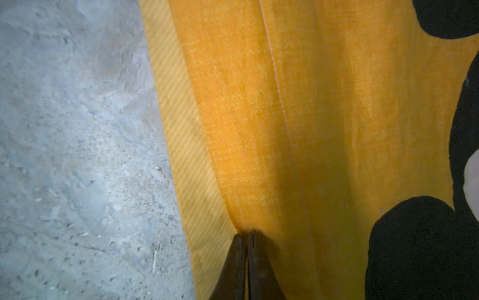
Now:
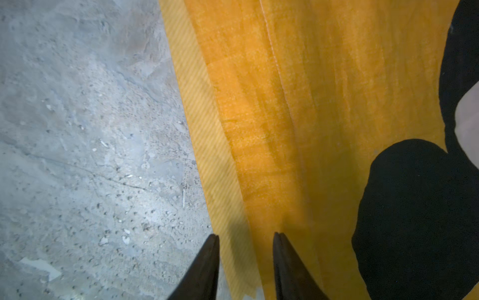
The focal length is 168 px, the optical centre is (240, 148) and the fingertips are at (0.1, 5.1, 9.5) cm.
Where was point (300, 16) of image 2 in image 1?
[313, 57]
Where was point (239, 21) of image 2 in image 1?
[241, 56]
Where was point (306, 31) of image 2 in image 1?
[319, 75]
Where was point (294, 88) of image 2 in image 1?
[302, 142]
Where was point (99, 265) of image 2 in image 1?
out of view
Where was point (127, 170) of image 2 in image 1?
[81, 227]
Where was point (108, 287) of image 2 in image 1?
out of view
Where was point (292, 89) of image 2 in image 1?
[301, 143]
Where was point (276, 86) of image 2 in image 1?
[281, 137]
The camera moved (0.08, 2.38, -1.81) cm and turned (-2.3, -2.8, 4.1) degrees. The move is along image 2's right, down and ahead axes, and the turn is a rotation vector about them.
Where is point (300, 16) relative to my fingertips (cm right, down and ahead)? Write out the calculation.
In image 1: (313, 57)
Lens distortion: small, but non-square pixels can throw off triangulation
Estimated depth ≈ 10.0 cm
Right of the camera ≈ 3.6 cm
Down from the camera ≈ -7.4 cm
From the fingertips = (right, down, depth) − fingertips = (3.6, -7.4, 10.0) − (0.1, 5.1, 9.5) = (3.5, -12.5, 0.5) cm
Between the fingers? no
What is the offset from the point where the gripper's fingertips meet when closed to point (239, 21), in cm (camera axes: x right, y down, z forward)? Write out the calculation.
In image 1: (241, 56)
Lens distortion: small, but non-square pixels can throw off triangulation
Estimated depth ≈ 9.7 cm
Right of the camera ≈ -0.1 cm
Down from the camera ≈ -6.8 cm
From the fingertips = (right, down, depth) − fingertips = (-0.1, -6.8, 9.7) − (0.1, 5.1, 9.5) = (-0.2, -11.9, 0.2) cm
Between the fingers? no
